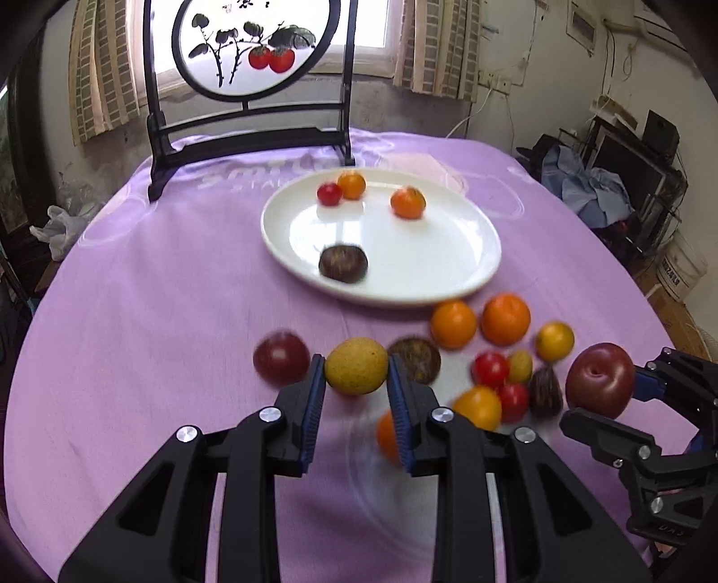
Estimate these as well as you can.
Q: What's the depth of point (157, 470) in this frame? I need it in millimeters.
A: Point (157, 470) sits about 47 millimeters away.
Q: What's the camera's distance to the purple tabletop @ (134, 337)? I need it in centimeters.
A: Depth: 19.0 centimeters.
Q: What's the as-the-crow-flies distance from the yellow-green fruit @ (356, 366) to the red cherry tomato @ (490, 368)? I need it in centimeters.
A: The distance is about 12.4 centimeters.
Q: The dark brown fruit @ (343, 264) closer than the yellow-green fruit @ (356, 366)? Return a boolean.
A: False
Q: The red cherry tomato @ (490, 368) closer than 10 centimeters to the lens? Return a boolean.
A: False
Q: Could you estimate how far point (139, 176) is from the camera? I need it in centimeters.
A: Its depth is about 39.9 centimeters.
